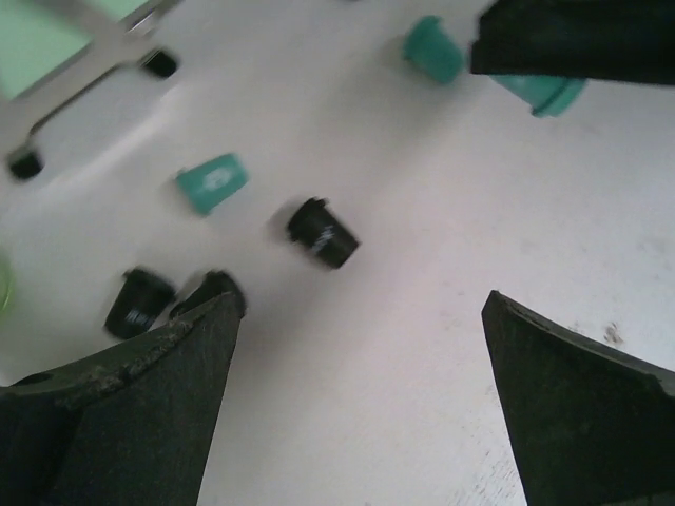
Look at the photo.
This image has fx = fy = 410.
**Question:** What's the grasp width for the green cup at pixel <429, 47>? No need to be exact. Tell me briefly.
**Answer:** For the green cup at pixel <429, 47>, the width is 3 cm.

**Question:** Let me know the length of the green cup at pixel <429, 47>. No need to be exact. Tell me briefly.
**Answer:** Lengthwise, the green cup at pixel <429, 47> comes in at around 5 cm.

